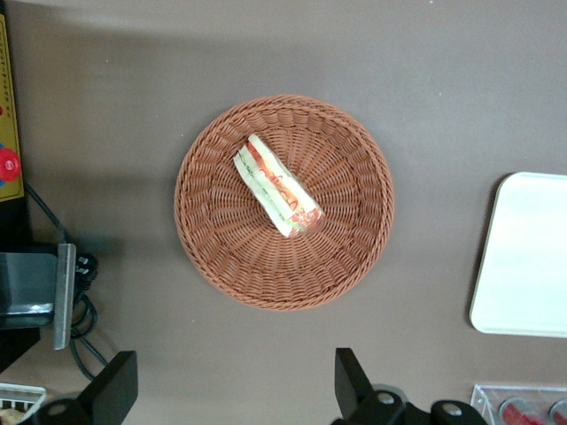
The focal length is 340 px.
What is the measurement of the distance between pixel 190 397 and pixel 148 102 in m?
0.478

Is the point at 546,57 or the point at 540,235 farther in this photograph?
the point at 540,235

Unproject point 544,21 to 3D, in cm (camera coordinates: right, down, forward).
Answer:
(35.4, -26.8, 47.2)

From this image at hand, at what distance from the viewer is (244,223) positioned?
1.650 ft

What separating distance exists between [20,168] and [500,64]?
0.669m

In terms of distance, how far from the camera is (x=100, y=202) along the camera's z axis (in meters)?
0.499

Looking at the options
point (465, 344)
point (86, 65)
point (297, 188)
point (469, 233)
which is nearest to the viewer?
point (297, 188)

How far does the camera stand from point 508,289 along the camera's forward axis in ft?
1.820

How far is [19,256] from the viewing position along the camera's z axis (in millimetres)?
434

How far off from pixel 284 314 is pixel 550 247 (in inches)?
17.19

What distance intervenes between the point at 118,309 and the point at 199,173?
0.861 ft

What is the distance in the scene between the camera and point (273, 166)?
0.418m

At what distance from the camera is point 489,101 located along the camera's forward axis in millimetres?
493

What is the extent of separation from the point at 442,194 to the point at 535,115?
17.2cm

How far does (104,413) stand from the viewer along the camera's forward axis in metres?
0.113

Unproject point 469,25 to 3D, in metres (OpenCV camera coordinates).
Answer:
(0.252, -0.264, 0.469)

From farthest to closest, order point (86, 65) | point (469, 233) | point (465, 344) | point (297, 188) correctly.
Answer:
point (465, 344) → point (469, 233) → point (86, 65) → point (297, 188)

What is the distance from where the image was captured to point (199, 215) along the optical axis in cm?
48.4

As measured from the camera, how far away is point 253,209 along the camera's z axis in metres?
0.498

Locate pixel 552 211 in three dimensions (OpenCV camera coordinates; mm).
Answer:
(414, -9, 530)

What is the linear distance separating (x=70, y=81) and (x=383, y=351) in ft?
2.046

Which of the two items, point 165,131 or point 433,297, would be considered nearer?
point 165,131

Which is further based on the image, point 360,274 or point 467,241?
point 467,241
